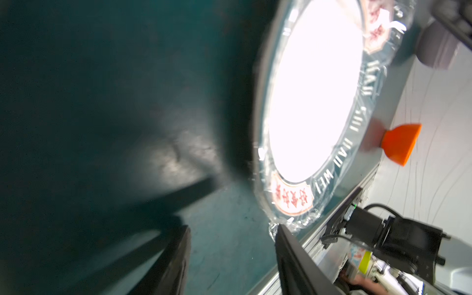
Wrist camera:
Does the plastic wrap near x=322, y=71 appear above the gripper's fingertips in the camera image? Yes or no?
Yes
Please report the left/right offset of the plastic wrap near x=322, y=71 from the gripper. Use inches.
Right: 2.7 inches
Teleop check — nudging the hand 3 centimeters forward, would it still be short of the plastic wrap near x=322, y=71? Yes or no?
Yes
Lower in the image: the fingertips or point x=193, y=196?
The fingertips
